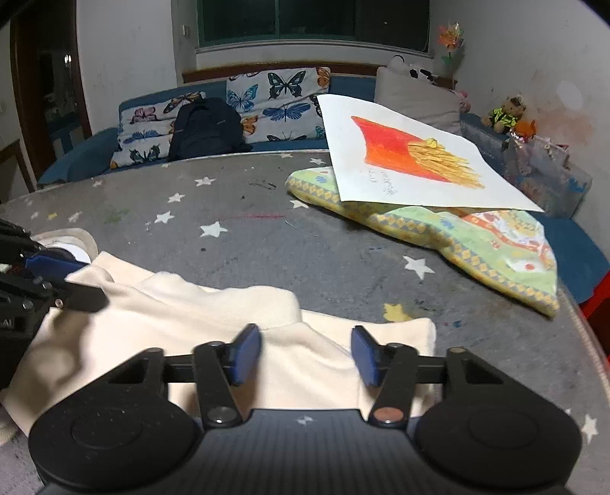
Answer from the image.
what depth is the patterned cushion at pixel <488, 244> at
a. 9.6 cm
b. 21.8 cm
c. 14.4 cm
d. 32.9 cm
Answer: b. 21.8 cm
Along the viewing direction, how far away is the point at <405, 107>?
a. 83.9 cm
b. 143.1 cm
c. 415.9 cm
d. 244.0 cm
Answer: b. 143.1 cm
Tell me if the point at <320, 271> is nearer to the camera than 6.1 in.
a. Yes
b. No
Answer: b. No
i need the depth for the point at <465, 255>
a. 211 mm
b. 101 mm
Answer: a. 211 mm
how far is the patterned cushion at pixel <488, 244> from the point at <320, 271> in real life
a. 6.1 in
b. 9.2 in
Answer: a. 6.1 in
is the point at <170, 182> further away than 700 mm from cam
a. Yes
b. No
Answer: b. No
